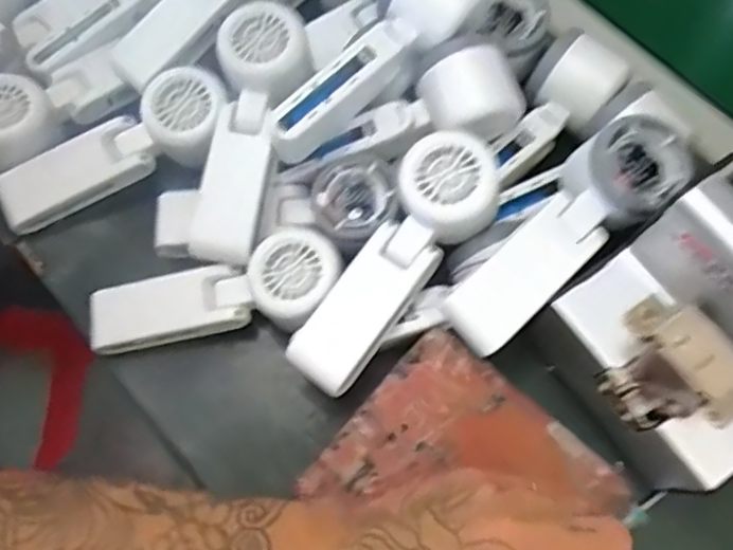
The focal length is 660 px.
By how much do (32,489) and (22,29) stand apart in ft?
1.129

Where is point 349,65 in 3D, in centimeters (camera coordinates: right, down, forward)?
(-1.0, -12.5, 39.1)

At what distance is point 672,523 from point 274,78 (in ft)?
1.203

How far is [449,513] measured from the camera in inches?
11.48

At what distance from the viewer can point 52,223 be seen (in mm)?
454

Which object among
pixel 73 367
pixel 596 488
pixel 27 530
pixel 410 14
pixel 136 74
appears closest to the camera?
pixel 27 530

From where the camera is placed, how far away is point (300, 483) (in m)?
0.371

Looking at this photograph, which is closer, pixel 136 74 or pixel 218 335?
pixel 218 335

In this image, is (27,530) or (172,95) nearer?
(27,530)

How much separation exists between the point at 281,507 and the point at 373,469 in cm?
7.5

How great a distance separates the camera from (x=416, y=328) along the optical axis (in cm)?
39.9

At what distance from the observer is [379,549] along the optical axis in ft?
0.944

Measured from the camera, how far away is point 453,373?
387mm

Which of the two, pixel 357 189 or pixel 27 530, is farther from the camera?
pixel 357 189

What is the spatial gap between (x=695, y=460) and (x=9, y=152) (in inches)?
17.88

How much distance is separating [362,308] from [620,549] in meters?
0.177

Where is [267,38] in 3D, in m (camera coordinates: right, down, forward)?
(-0.063, -0.151, 0.417)

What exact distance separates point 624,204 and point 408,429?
0.584 ft

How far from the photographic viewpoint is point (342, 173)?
0.421 meters

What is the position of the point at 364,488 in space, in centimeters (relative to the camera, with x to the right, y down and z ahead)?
(-0.1, 12.0, 36.9)

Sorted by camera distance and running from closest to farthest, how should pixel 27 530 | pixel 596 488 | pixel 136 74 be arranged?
pixel 27 530, pixel 596 488, pixel 136 74

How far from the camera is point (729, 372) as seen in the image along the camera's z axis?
0.322 m

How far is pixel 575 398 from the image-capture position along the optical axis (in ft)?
1.408
